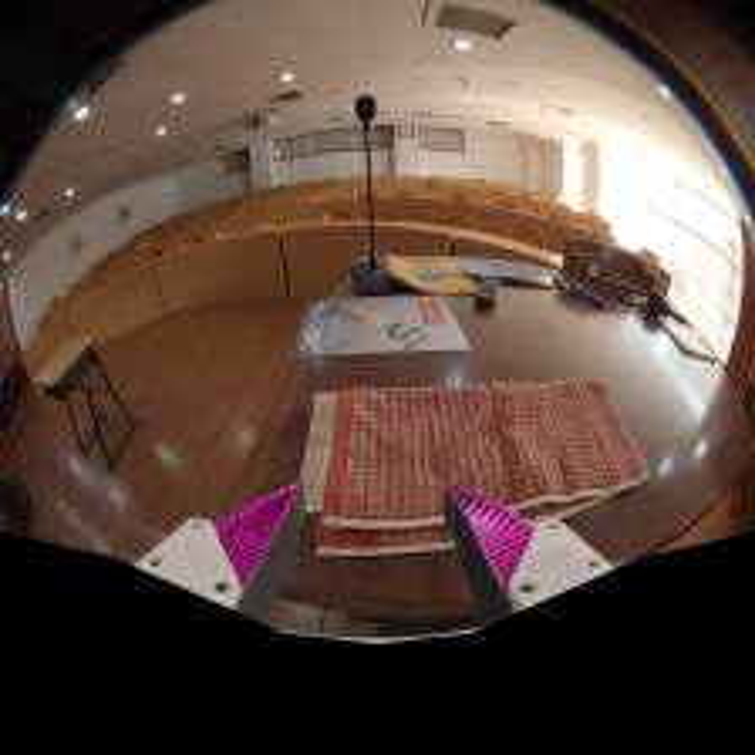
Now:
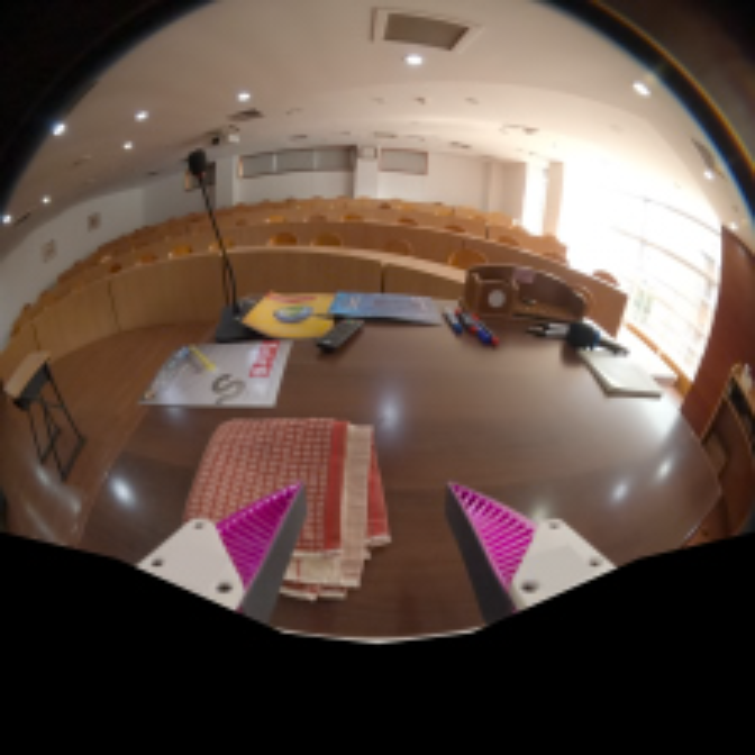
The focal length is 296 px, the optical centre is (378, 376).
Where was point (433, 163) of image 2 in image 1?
[470, 141]
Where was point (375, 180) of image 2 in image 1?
[415, 158]
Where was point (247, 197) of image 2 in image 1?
[286, 179]
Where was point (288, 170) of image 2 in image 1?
[325, 151]
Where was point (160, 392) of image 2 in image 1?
[317, 343]
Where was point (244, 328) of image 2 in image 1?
[391, 281]
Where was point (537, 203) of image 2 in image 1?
[576, 181]
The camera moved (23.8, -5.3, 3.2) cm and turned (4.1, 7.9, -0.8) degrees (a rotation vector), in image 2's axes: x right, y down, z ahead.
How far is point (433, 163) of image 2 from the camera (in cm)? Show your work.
Same point in image 1: (470, 141)
Lens distortion: too large to triangulate
Estimated depth ≈ 566.0 cm
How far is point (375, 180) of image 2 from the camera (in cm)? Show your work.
Same point in image 1: (415, 158)
Lens distortion: too large to triangulate
Estimated depth ≈ 582.3 cm
